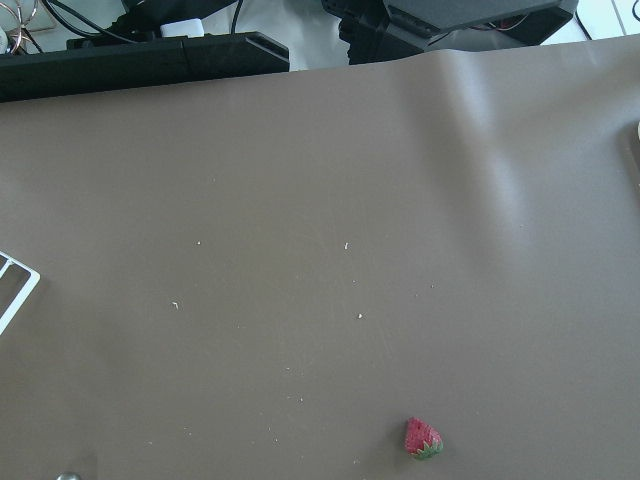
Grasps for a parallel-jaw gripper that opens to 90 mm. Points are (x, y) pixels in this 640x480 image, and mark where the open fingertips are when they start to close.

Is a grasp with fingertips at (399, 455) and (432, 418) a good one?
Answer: Yes

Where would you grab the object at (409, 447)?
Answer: [[405, 466], [431, 414]]

